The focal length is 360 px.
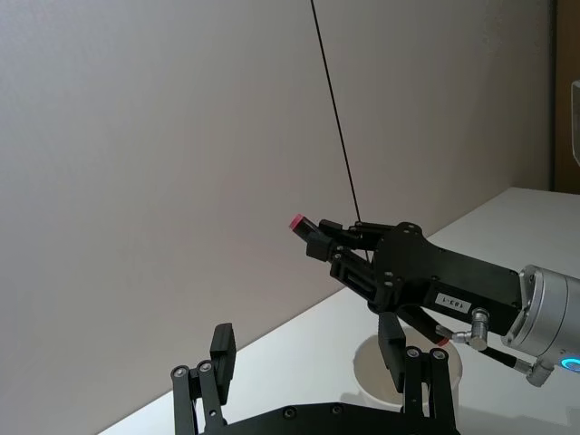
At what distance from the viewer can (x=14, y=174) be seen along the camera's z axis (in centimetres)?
36.9

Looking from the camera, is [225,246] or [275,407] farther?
[225,246]

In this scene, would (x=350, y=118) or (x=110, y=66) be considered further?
(x=350, y=118)

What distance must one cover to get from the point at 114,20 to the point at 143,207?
21.2cm

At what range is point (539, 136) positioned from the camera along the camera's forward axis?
80.4 centimetres

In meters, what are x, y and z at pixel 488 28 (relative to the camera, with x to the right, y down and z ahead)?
(0.366, -0.343, 0.658)

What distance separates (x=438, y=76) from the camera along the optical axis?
62.9 centimetres

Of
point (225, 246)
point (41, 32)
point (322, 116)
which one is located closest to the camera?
point (41, 32)

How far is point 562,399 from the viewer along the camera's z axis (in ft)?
1.150

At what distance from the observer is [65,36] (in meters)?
0.371

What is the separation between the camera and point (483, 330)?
0.208 meters

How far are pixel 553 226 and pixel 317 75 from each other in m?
0.495

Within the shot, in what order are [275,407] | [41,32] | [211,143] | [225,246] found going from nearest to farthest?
1. [41,32]
2. [275,407]
3. [211,143]
4. [225,246]

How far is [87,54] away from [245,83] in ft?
0.600

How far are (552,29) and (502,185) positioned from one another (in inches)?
13.11

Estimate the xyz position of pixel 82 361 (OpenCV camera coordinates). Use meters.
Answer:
(-0.256, 0.182, 0.434)

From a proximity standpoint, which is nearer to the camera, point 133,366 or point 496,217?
point 133,366

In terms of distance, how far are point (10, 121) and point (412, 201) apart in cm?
59.8

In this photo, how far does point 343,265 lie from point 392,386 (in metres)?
0.138

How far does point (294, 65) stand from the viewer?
1.645 feet

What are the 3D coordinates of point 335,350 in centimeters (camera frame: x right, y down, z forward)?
(6.0, 18.7, 48.4)

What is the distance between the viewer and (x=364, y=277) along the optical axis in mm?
236

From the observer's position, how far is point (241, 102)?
0.474 m
